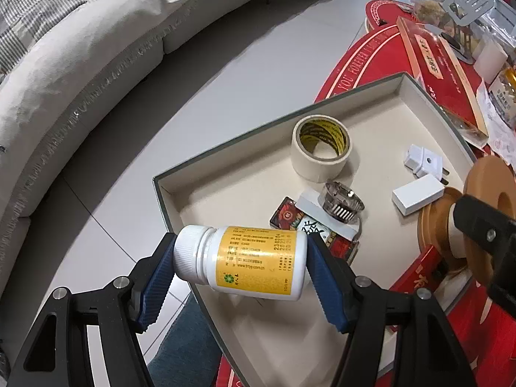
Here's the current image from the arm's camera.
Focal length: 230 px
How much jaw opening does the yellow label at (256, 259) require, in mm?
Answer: 33
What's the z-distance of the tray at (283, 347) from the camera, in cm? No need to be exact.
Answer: 13
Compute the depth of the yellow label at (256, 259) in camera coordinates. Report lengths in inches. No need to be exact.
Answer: 4
